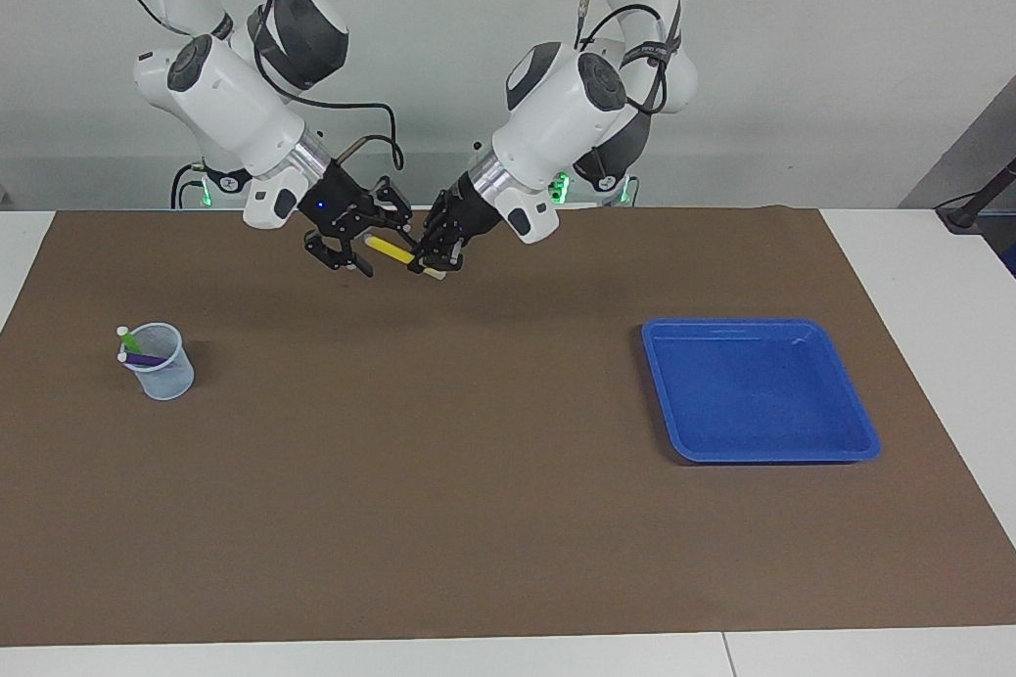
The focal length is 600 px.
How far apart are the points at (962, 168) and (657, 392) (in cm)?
235.5
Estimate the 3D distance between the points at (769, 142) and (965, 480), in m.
1.339
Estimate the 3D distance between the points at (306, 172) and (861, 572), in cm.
92.4
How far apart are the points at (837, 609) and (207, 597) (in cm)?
85.1
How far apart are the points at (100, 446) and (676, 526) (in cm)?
87.6
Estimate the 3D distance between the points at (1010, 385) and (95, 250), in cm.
167.0
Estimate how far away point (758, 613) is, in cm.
80.6
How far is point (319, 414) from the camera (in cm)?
97.0
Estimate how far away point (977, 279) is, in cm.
117.4
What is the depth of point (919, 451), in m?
0.955
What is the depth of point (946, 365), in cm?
105.4
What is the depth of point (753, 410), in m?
0.987
